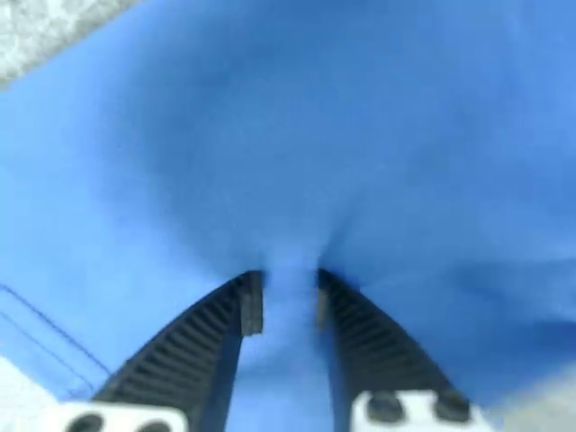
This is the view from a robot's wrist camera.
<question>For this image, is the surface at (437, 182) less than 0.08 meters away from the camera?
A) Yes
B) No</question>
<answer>B</answer>
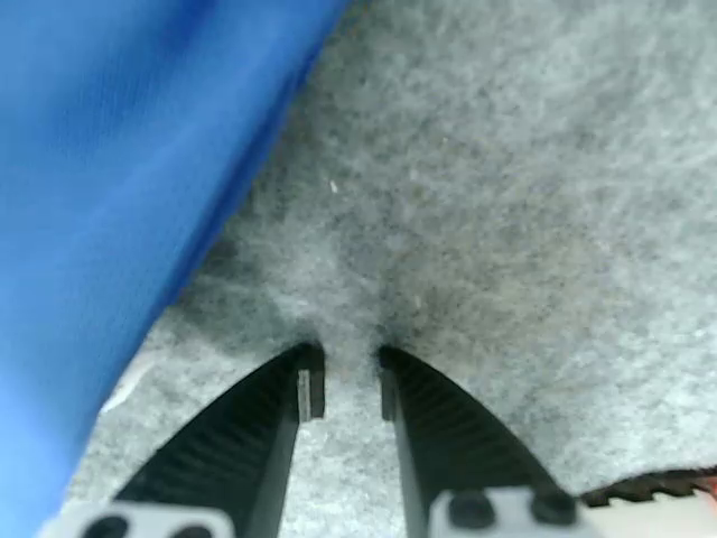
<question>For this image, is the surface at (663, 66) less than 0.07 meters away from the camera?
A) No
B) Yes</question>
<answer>A</answer>
